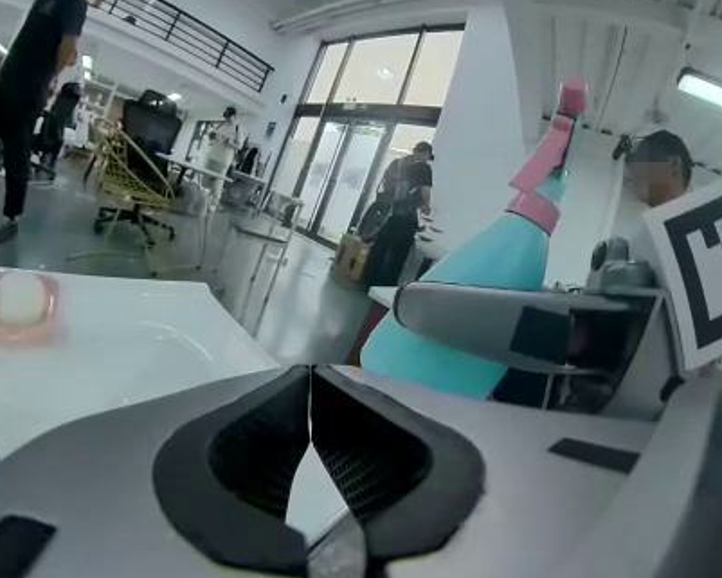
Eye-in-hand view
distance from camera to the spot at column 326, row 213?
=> approximately 4.56 m
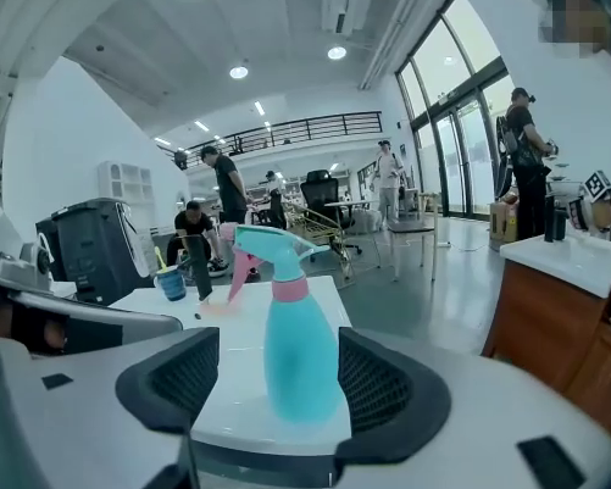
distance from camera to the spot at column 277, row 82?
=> approximately 4.19 m
